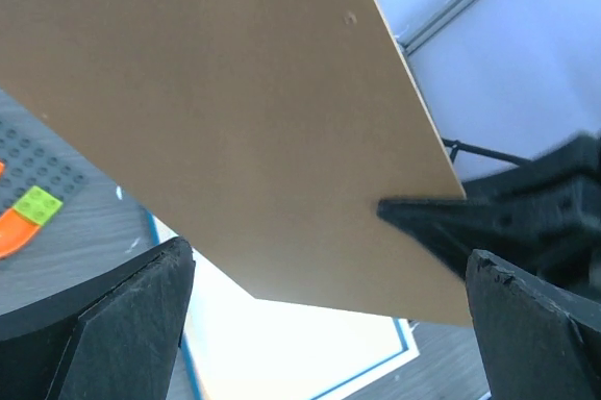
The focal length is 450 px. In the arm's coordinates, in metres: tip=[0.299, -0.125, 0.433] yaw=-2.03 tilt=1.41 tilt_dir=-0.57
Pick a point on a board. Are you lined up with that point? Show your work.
Board: pixel (203, 60)
Going straight down, the gripper lands at: (99, 380)
Gap right in the image ≈ -0.037 m (measured in the arm's xy plane; from this camera angle, the point appears right of the landing spot)
Gap up in the image ≈ 0.123 m
Image right, in the arm's axes = (cos(yaw), sin(yaw)) = (cos(-2.03), sin(-2.03)) = (-0.443, -0.896)
Image up, in the arm's axes = (-sin(yaw), cos(yaw)) = (0.896, -0.443)
Move = gap right × image right + gap up × image up = -0.037 × (-0.443, -0.896) + 0.123 × (0.896, -0.443) = (0.127, -0.021) m
New position = tip + move = (0.299, -0.125) + (0.127, -0.021) = (0.426, -0.146) m
Distance to move = √(0.127² + (-0.021)²) = 0.129 m
Lined up (within 0.02 m)? 0.129 ≥ 0.02, so no
